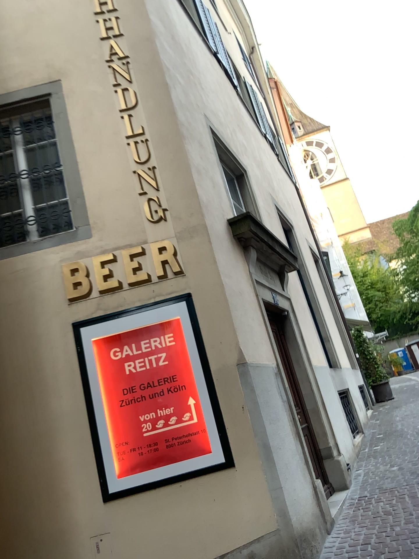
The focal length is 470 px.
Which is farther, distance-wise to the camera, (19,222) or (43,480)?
(19,222)

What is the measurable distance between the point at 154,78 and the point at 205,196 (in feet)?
4.55

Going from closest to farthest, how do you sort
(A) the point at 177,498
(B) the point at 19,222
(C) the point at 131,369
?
(A) the point at 177,498, (C) the point at 131,369, (B) the point at 19,222

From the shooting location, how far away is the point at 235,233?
489 cm

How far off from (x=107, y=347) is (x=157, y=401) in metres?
0.64

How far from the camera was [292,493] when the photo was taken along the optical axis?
12.9ft

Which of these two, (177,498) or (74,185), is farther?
(74,185)

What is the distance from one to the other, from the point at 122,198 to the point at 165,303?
3.60ft

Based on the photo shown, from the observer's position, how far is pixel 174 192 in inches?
172

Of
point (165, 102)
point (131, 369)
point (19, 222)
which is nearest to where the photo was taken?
point (131, 369)

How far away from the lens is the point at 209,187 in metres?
4.91

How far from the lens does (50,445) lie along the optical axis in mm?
3754

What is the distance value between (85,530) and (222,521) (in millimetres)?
1047

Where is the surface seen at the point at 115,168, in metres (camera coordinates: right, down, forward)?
(-0.90, -1.04, 4.45)

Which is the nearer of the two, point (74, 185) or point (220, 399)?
point (220, 399)

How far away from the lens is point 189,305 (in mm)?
4027

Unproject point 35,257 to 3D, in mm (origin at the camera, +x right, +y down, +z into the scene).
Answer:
(-1582, -183, 4227)

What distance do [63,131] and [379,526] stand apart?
4.70 metres

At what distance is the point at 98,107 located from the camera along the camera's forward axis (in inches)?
184

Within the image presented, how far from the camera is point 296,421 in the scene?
4.78 meters

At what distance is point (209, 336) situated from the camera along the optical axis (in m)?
3.95

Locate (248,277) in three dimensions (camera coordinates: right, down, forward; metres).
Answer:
(0.40, -0.01, 4.92)

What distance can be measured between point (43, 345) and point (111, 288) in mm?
739
